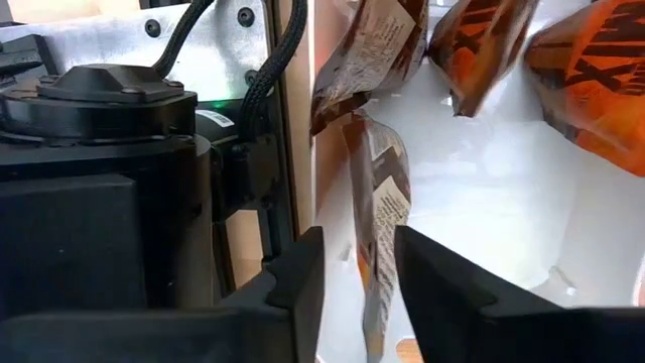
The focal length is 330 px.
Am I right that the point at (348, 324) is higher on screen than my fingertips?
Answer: No.
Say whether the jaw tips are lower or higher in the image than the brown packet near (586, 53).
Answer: In the image, the jaw tips appear lower than the brown packet near (586, 53).
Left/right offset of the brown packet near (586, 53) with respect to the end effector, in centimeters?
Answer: Roughly 8.7cm right for the brown packet near (586, 53).
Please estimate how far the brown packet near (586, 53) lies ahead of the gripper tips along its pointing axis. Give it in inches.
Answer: 1.3in or so.
